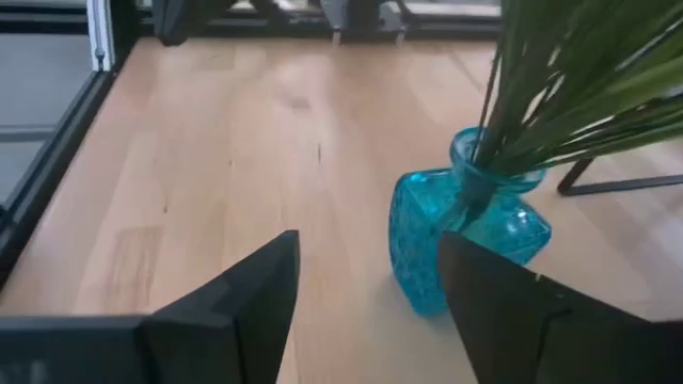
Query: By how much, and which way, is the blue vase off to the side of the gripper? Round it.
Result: 2 in to the right
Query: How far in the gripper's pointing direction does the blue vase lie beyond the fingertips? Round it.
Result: 3 in
